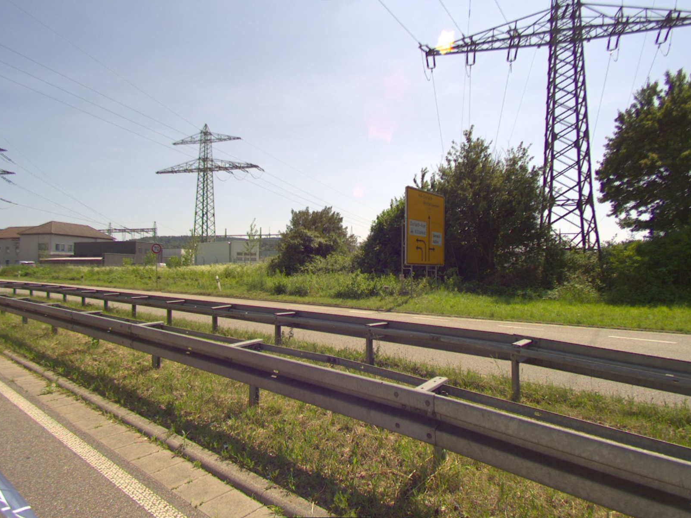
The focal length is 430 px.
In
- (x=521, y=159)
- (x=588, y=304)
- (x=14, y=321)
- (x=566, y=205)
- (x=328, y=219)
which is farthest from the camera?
(x=328, y=219)

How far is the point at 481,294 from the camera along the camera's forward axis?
2153 centimetres

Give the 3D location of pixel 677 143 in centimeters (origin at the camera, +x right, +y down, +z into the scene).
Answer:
(1605, -546, 2153)

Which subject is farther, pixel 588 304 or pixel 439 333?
pixel 588 304

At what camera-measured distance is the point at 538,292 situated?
21032 mm

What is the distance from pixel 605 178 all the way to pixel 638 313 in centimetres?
1078

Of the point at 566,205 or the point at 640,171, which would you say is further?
the point at 566,205

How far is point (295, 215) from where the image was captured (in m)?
38.8

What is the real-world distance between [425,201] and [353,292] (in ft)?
17.5

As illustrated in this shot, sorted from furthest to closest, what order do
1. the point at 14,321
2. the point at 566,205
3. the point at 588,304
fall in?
1. the point at 566,205
2. the point at 588,304
3. the point at 14,321

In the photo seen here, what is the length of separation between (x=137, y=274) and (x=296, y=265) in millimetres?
19077

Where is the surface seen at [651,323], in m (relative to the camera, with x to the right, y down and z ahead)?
(9.73, 1.99, 14.16)

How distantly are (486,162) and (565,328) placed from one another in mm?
13518

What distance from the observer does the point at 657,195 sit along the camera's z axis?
907 inches

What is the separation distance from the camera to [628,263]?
63.1ft

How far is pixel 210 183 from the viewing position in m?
69.1

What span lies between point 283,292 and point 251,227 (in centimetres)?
1824

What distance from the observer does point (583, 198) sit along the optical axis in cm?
2994

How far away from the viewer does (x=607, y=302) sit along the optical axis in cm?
1901

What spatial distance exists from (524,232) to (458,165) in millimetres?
5475

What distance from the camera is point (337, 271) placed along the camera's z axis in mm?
30776

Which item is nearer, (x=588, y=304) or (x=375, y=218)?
(x=588, y=304)

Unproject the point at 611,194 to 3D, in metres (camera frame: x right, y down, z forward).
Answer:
(15.37, -3.66, 25.61)
